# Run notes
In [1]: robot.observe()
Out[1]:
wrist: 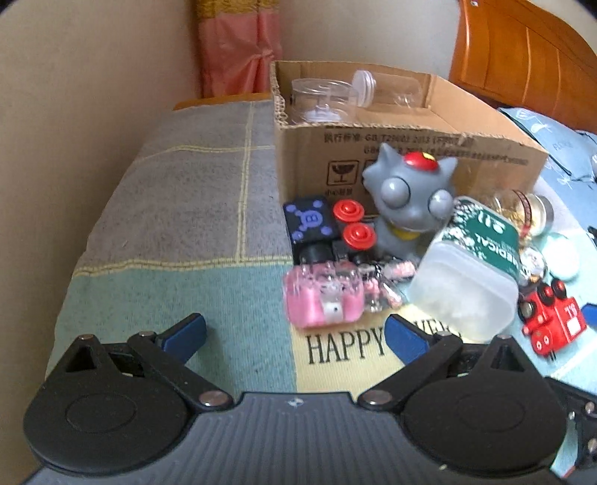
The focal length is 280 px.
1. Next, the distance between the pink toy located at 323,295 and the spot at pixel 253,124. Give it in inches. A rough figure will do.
10
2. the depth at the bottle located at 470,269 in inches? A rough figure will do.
5
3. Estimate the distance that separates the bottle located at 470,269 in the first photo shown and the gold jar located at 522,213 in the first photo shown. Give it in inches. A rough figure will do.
4
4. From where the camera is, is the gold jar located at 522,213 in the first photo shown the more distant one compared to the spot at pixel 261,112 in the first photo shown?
no
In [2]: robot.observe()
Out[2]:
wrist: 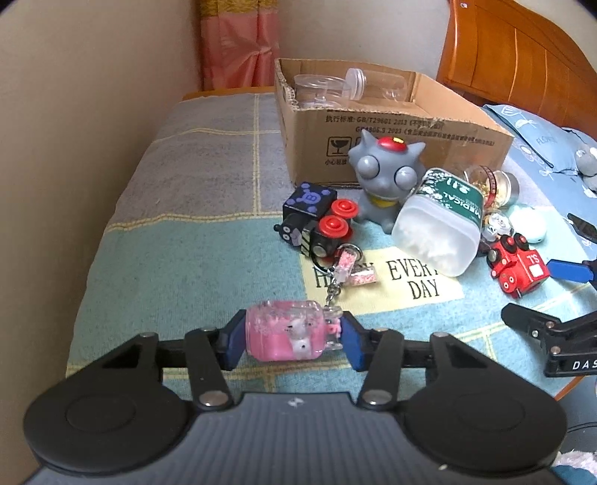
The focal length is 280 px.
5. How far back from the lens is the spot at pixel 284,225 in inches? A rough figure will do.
8
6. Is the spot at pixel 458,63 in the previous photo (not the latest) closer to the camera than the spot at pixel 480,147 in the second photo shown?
no
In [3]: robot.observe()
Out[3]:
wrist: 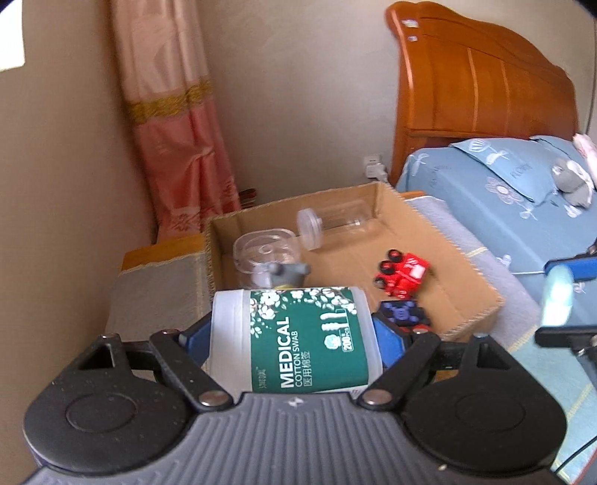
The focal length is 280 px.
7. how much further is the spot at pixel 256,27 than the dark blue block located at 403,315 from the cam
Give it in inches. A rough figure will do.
19
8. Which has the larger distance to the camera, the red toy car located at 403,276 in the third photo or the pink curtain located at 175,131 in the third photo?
pink curtain
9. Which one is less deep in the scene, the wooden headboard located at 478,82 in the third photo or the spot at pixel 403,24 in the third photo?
spot at pixel 403,24 in the third photo
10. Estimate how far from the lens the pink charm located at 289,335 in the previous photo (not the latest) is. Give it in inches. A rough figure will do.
5
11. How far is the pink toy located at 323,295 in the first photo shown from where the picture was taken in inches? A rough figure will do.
5
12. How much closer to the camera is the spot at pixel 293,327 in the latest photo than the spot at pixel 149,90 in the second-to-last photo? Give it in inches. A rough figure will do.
10
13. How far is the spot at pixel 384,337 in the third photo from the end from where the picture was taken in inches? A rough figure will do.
6
